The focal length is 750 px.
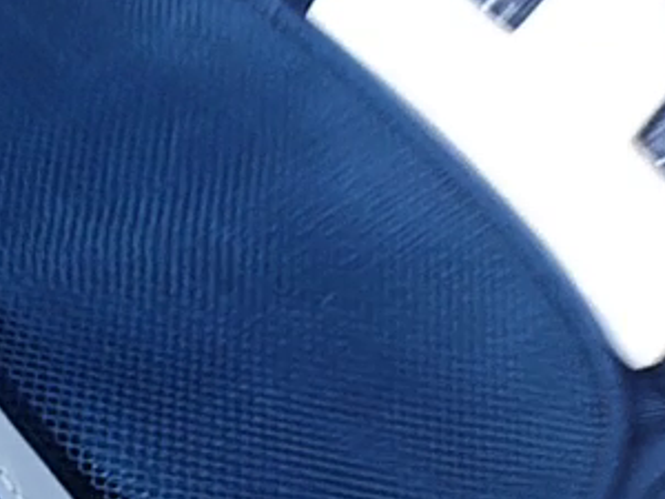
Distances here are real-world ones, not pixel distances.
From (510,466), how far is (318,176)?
0.063 m

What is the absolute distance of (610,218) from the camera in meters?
0.149

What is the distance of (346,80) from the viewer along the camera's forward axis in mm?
150

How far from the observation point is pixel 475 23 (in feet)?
0.515

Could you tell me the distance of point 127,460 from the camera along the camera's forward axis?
0.365 ft

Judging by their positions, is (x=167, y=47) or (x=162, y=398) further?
(x=167, y=47)

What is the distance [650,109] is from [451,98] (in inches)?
1.70

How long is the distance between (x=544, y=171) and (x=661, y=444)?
6.1 cm

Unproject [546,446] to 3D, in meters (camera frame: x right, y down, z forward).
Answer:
(0.039, 0.035, 0.129)

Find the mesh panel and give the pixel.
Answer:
(158, 269)

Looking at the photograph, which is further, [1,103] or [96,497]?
[1,103]

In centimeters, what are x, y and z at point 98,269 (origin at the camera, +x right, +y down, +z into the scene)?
(-4.0, 0.3, 12.5)

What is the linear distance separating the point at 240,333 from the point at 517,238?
0.057 meters

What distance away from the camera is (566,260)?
0.485ft

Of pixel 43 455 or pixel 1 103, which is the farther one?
pixel 1 103

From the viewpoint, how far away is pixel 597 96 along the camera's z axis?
0.152 m

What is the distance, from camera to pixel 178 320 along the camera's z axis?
0.409ft

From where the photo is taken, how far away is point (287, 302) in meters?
0.130
